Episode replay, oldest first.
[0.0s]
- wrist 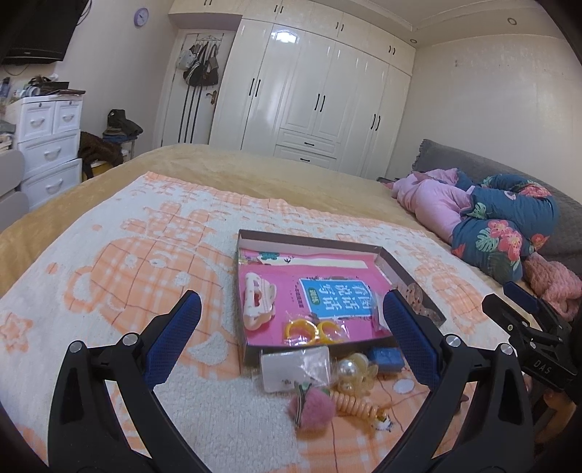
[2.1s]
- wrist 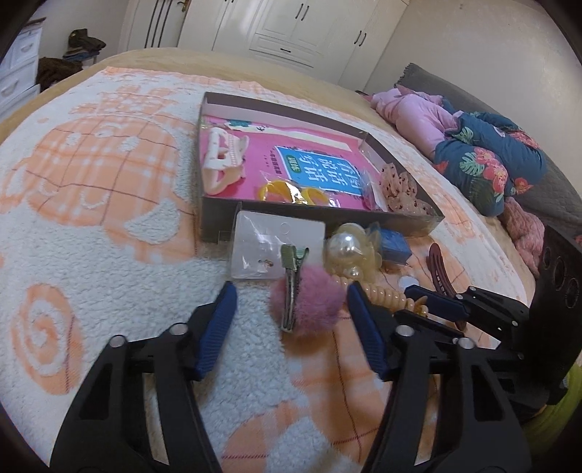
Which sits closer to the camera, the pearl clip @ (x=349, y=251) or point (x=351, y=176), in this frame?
The pearl clip @ (x=349, y=251).
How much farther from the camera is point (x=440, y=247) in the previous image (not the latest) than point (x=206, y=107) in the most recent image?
43 cm.
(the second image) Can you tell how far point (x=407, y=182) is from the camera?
30 cm.
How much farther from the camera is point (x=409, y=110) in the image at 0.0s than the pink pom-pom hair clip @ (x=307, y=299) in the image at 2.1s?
228 cm.
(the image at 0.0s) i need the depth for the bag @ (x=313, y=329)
24 cm.
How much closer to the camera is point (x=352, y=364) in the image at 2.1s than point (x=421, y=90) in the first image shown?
198 cm.
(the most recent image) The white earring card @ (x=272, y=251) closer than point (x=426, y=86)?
Yes.
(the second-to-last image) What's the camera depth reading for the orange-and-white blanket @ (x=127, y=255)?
27 cm.
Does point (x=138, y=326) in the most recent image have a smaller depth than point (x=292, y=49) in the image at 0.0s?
Yes.
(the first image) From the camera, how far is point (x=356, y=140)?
263 cm.
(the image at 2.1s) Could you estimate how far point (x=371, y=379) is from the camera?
11 cm.
